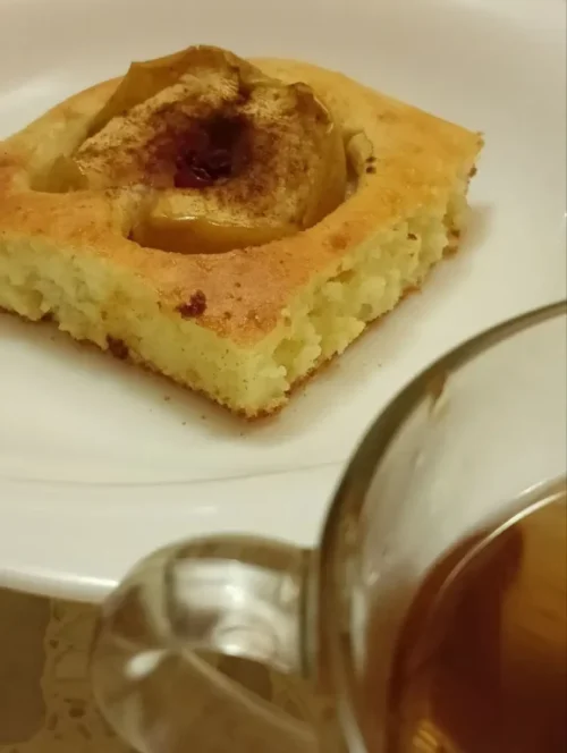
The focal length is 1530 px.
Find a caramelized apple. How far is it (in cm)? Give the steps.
Location: (216, 152)
Opposite edges: (91, 136), (345, 172)
Size in the image = sqrt((345 - 91)^2 + (172 - 136)^2) = 257 px
Real size: about 6.3 cm
Distance = focal length * real size / size in the image = 1530 * 6.3 / 257 = 37.5 cm
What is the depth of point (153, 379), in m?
0.352
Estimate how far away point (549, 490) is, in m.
0.299
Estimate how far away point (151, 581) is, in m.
0.245
